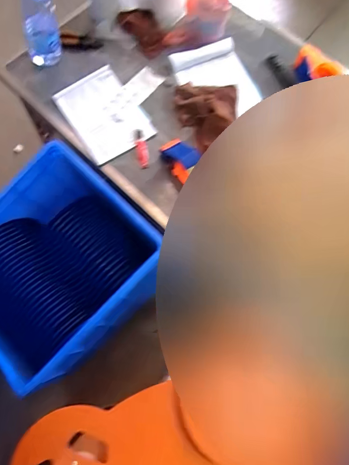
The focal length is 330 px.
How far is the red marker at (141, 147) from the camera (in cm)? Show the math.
Edge pixels: (137, 130), (146, 168)
True size parallel to the image plane ≈ 11.8 cm
Apparent size = √((146 − 137)² + (168 − 130)²) = 39 px
Distance from the camera = focal length × true size / apparent size = 330 × 11.8 / 39 = 99.8 cm
